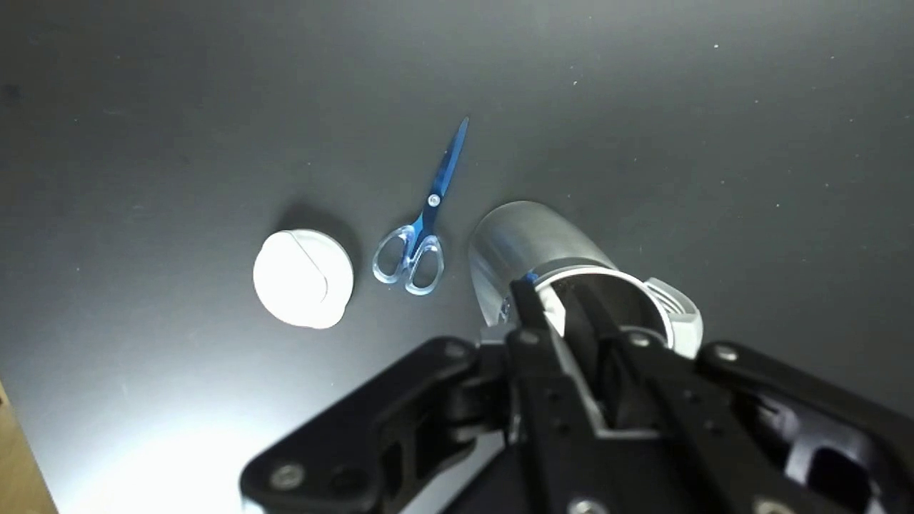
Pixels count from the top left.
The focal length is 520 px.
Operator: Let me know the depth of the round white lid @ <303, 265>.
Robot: 46.1cm, roughly.
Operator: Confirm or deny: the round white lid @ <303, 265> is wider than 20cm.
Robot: No.
